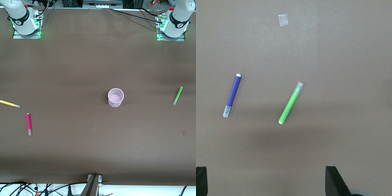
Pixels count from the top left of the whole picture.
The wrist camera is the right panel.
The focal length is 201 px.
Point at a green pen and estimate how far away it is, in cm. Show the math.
Position in the image: (290, 103)
Edges: (280, 124), (301, 82)
Apparent size = √((301 - 280)² + (124 - 82)²) = 47 px
Real size ≈ 13.2 cm
Depth = focal length × real size / apparent size = 201 × 13.2 / 47 = 56.5 cm
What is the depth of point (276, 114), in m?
0.585
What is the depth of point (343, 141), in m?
0.590
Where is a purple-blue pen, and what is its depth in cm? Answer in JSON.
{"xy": [231, 95], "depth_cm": 57.4}
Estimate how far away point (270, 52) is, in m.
0.556
